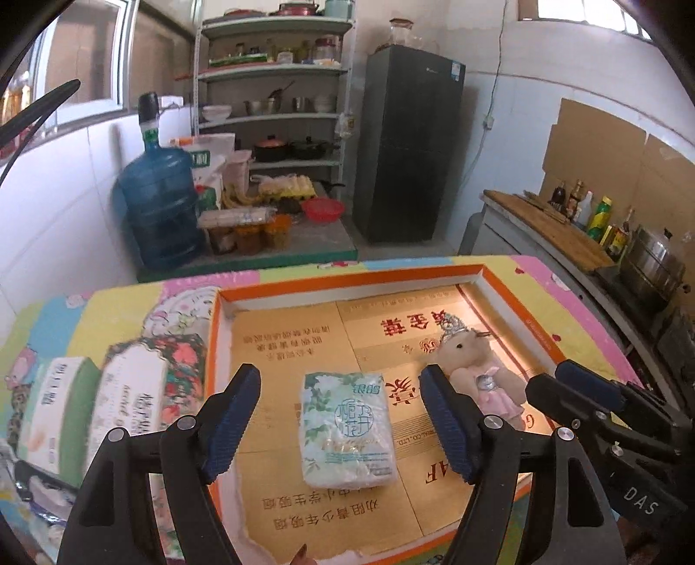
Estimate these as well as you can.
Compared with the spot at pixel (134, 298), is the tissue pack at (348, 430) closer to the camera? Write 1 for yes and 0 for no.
1
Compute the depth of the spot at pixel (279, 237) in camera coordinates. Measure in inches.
I'd say 33.9 in.
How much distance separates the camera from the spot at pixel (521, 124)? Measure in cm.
Its depth is about 110.6 cm.
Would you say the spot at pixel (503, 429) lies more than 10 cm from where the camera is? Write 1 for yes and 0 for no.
0
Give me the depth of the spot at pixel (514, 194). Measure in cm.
100.5 cm.
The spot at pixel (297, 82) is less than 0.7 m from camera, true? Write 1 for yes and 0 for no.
0
